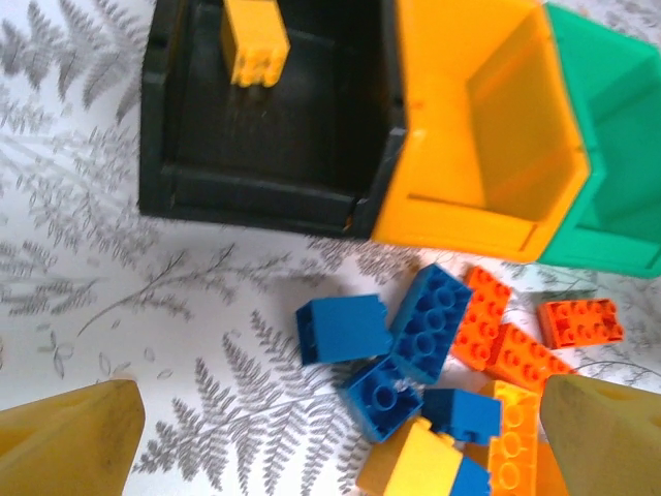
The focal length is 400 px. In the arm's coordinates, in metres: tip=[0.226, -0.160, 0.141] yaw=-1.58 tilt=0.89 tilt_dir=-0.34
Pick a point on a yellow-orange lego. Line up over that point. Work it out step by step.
Yellow-orange lego: at (253, 35)
Where the gripper would land: (246, 402)
Error right in the image ≈ -0.017 m
Error up in the image ≈ 0.206 m
Image right, in the arm's axes = (cos(yaw), sin(yaw)) = (cos(-1.58), sin(-1.58)) = (-0.009, -1.000)
Image up, in the arm's axes = (-sin(yaw), cos(yaw)) = (1.000, -0.009)
Move = error right × image right + error up × image up = -0.017 × (-0.009, -1.000) + 0.206 × (1.000, -0.009) = (0.206, 0.015) m
New position = tip + move = (0.226, -0.160) + (0.206, 0.015) = (0.432, -0.145) m
Distance to move = √(0.206² + 0.015²) = 0.207 m
Lined up already (within 0.02 m)? 0.207 ≥ 0.02, so no
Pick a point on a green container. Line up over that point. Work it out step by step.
Green container: at (627, 227)
Where the gripper would land: (246, 402)
Error right in the image ≈ 0.291 m
Error up in the image ≈ 0.130 m
Image right, in the arm's axes = (cos(yaw), sin(yaw)) = (cos(-1.58), sin(-1.58)) = (-0.009, -1.000)
Image up, in the arm's axes = (-sin(yaw), cos(yaw)) = (1.000, -0.009)
Move = error right × image right + error up × image up = 0.291 × (-0.009, -1.000) + 0.130 × (1.000, -0.009) = (0.127, -0.292) m
New position = tip + move = (0.226, -0.160) + (0.127, -0.292) = (0.353, -0.452) m
Distance to move = √(0.127² + (-0.292)²) = 0.318 m
Lined up already (within 0.02 m)? 0.318 ≥ 0.02, so no
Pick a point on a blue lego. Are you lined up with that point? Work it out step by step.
Blue lego: at (430, 314)
Where the gripper would land: (246, 402)
Error right in the image ≈ 0.101 m
Error up in the image ≈ 0.048 m
Image right, in the arm's axes = (cos(yaw), sin(yaw)) = (cos(-1.58), sin(-1.58)) = (-0.009, -1.000)
Image up, in the arm's axes = (-sin(yaw), cos(yaw)) = (1.000, -0.009)
Move = error right × image right + error up × image up = 0.101 × (-0.009, -1.000) + 0.048 × (1.000, -0.009) = (0.047, -0.101) m
New position = tip + move = (0.226, -0.160) + (0.047, -0.101) = (0.273, -0.261) m
Distance to move = √(0.047² + (-0.101)²) = 0.111 m
Lined up (within 0.02 m)? 0.111 ≥ 0.02, so no
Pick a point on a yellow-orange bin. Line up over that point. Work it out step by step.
Yellow-orange bin: at (492, 171)
Where the gripper would land: (246, 402)
Error right in the image ≈ 0.169 m
Error up in the image ≈ 0.162 m
Image right, in the arm's axes = (cos(yaw), sin(yaw)) = (cos(-1.58), sin(-1.58)) = (-0.009, -1.000)
Image up, in the arm's axes = (-sin(yaw), cos(yaw)) = (1.000, -0.009)
Move = error right × image right + error up × image up = 0.169 × (-0.009, -1.000) + 0.162 × (1.000, -0.009) = (0.160, -0.170) m
New position = tip + move = (0.226, -0.160) + (0.160, -0.170) = (0.386, -0.330) m
Distance to move = √(0.160² + (-0.170)²) = 0.233 m
Lined up already (within 0.02 m)? 0.233 ≥ 0.02, so no
